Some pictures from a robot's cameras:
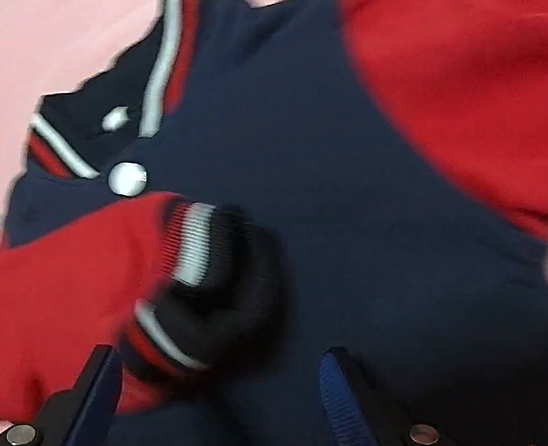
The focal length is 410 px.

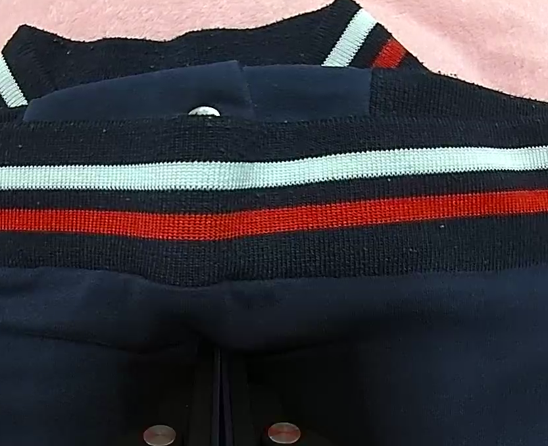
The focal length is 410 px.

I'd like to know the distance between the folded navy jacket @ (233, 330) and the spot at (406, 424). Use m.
About 0.061 m
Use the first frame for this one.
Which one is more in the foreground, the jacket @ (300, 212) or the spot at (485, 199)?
The spot at (485, 199)
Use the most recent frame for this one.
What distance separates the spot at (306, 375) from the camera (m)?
About 0.114 m
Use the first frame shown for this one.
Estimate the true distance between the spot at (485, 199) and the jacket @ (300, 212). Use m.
About 0.074 m
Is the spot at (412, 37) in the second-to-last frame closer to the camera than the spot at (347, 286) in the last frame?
No
